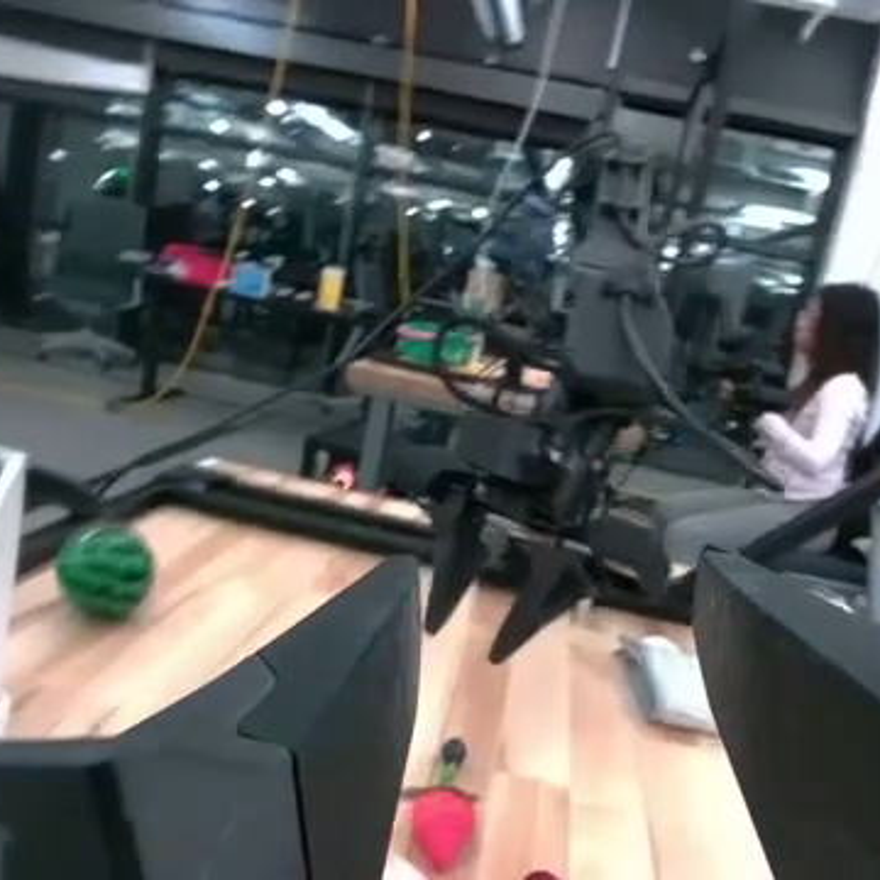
Under 43 cm from my fingertips to the red fruit at (x=441, y=807)?

Yep.

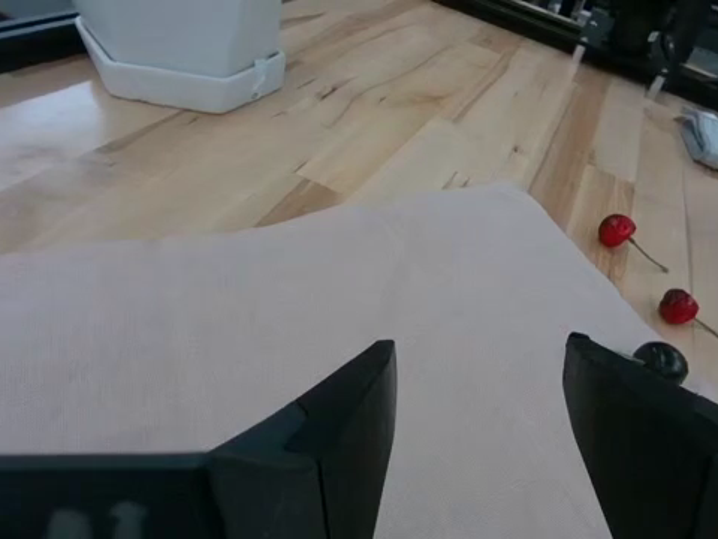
Under 8 cm from my fingertips to the beige cloth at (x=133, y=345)?

Nope.

